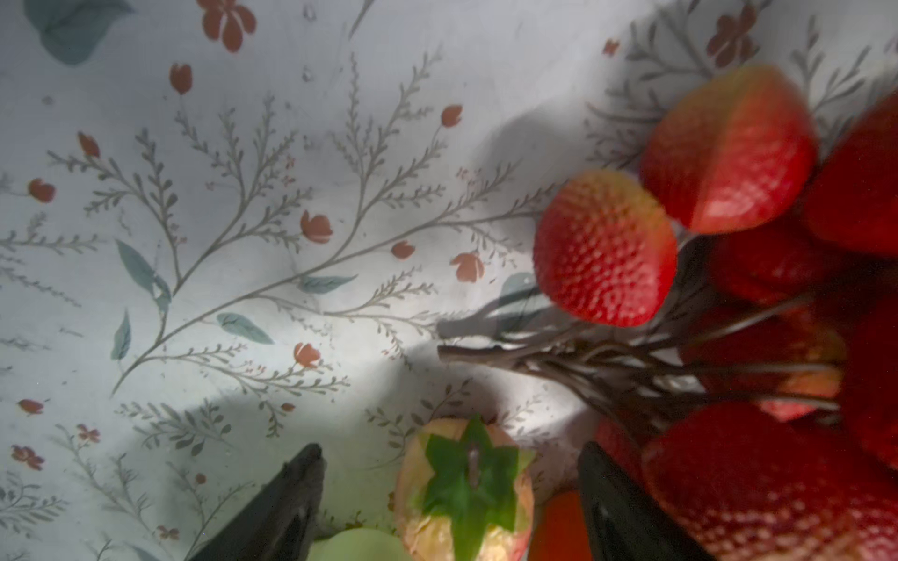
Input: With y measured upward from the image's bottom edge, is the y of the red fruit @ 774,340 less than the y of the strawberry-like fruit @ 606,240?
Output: yes
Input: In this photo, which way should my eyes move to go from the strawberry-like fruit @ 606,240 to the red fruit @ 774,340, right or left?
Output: right
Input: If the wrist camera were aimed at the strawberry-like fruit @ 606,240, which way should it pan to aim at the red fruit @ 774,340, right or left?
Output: right
